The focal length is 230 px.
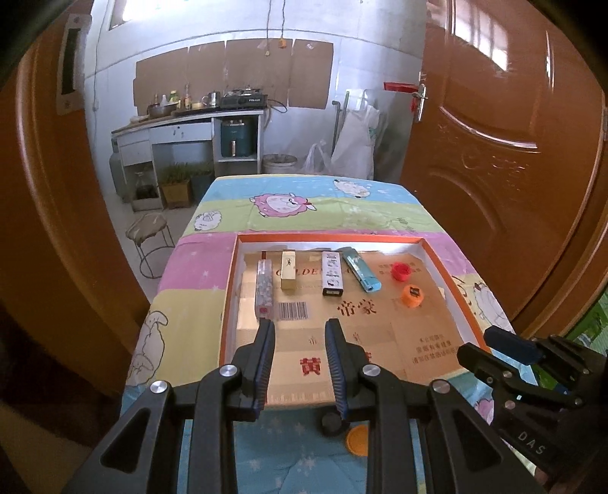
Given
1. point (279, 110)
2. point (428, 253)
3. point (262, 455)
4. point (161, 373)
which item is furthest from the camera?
point (279, 110)

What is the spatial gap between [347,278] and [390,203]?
31.0cm

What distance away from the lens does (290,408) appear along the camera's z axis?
0.175 meters

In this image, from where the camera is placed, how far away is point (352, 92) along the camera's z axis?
160.6 centimetres

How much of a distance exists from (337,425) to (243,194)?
47.1 centimetres

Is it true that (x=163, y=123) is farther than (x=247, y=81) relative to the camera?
No

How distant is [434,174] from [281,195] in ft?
2.216

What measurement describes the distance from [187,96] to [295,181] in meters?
1.820

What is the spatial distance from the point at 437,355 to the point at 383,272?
5.69 inches

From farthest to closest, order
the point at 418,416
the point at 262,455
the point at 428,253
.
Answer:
the point at 428,253 > the point at 262,455 > the point at 418,416

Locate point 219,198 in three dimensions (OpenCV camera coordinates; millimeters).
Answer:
(-183, -146, 476)

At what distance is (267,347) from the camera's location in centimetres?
9.5

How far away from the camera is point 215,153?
4.811ft

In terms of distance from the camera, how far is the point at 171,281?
0.934ft

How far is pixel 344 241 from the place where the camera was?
0.346m

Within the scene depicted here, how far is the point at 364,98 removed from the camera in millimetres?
1638

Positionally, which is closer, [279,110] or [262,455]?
[262,455]

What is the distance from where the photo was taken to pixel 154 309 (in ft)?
0.807

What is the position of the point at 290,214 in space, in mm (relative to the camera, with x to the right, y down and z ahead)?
(-22, -96, 437)

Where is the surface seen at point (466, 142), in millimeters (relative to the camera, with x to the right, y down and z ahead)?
(559, -418, 566)

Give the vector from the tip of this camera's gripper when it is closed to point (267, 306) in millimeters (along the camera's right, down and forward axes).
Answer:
(-37, 10, 117)

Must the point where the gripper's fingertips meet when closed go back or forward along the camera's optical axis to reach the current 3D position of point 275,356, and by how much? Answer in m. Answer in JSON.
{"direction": "forward", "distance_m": 0.094}

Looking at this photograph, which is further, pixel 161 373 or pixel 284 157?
pixel 284 157

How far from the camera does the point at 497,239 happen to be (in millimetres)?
505

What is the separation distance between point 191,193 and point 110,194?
52.17 inches

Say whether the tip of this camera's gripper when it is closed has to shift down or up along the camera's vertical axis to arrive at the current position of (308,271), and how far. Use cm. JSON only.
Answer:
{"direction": "up", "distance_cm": 2.6}

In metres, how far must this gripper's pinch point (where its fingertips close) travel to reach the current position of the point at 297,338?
0.118
